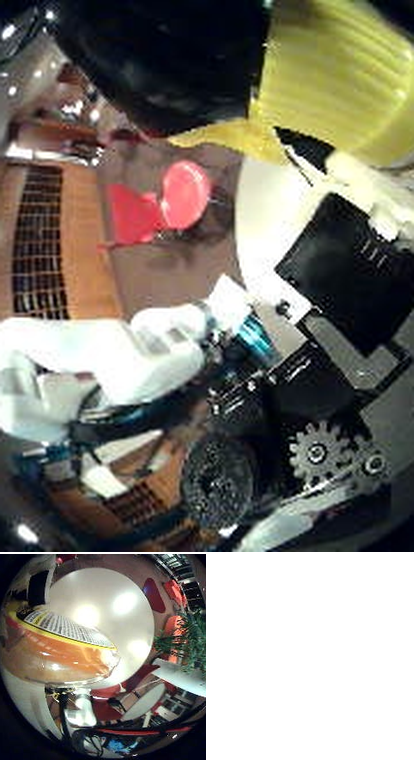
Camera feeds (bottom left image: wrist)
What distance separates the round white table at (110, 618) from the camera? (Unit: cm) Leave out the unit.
35.5
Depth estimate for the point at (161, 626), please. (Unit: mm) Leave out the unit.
1315
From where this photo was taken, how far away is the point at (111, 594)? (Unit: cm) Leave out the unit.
30.5
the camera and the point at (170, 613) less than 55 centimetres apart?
no
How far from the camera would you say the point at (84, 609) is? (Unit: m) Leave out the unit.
0.315
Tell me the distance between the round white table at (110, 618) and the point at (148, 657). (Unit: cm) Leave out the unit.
175.6
